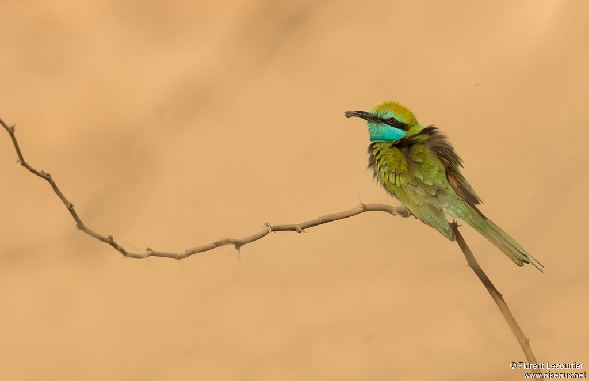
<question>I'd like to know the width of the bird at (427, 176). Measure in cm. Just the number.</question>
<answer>4.8</answer>
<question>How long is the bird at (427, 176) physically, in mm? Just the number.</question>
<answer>165</answer>
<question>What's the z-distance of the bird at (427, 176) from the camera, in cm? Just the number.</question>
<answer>53.6</answer>
